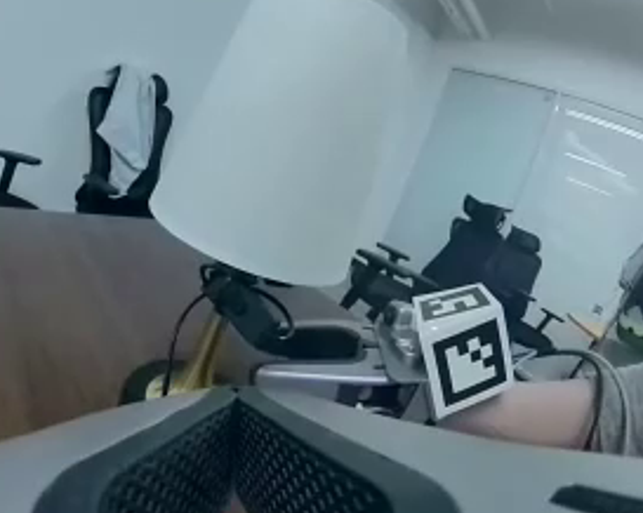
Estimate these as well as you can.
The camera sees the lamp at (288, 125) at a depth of 18.4 cm.
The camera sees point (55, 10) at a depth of 107.8 cm.
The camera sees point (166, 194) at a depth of 20.2 cm.
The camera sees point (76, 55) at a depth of 124.7 cm.
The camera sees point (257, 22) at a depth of 18.1 cm.
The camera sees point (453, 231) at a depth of 236.8 cm.
